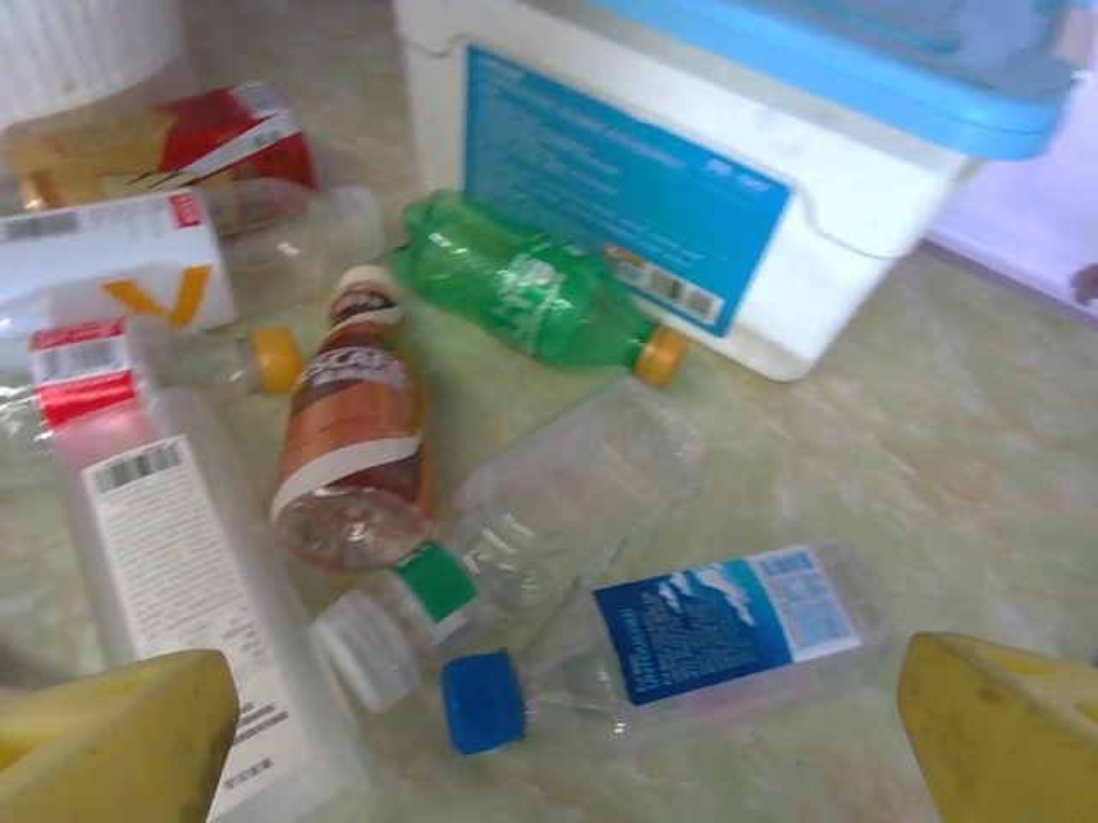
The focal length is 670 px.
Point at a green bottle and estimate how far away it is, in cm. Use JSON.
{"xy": [551, 299], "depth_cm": 32.2}
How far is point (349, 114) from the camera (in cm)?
49.5
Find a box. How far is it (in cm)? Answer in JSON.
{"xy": [752, 153], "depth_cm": 29.2}
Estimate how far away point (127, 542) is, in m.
0.209
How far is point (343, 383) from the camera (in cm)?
26.2
